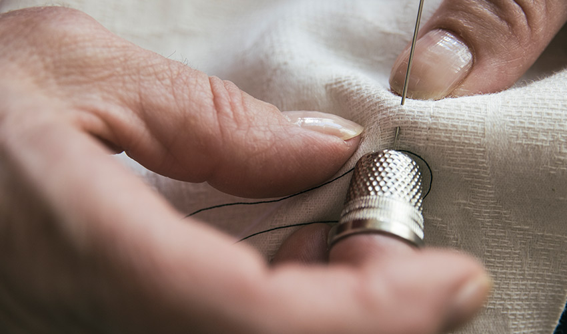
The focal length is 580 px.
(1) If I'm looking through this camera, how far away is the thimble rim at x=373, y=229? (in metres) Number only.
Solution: 0.103
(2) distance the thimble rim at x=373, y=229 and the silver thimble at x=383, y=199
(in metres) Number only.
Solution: 0.007
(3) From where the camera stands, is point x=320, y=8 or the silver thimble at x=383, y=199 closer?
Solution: silver thimble at x=383, y=199
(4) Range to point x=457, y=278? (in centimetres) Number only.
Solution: 9.1
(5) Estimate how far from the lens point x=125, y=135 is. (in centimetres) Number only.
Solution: 11.6
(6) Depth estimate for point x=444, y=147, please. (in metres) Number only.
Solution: 0.115
